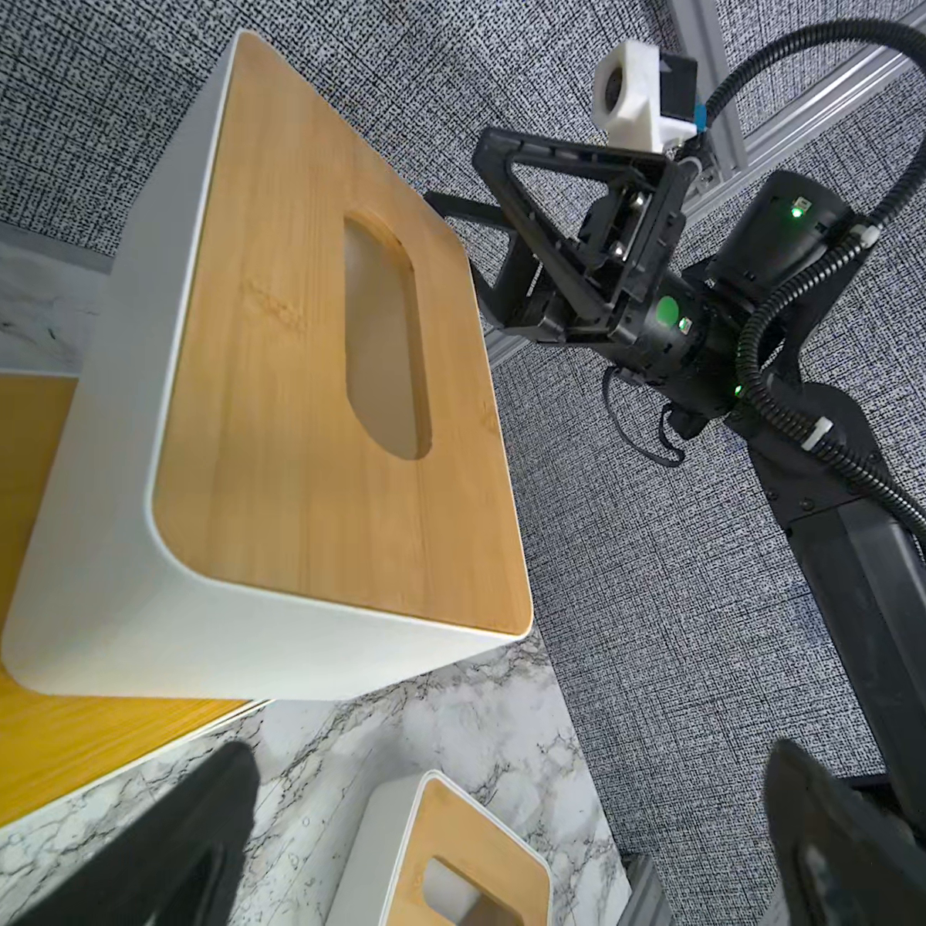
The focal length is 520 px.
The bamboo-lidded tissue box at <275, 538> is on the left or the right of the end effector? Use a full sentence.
In the photo, the bamboo-lidded tissue box at <275, 538> is found to the left of the gripper.
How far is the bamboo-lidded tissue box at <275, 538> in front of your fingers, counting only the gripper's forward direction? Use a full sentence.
The bamboo-lidded tissue box at <275, 538> lies ahead of the gripper tips, along the gripper axis, by 1 inch.
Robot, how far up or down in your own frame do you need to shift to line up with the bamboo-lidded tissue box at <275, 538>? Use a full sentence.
The TCP, moving up or down in the tool frame to center on the bamboo-lidded tissue box at <275, 538>, needs to go 1 inch up.
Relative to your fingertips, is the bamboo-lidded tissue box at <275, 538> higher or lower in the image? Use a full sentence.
The bamboo-lidded tissue box at <275, 538> is higher in the image.
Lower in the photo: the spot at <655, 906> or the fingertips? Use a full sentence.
In the photo, the spot at <655, 906> appears lower than the fingertips.
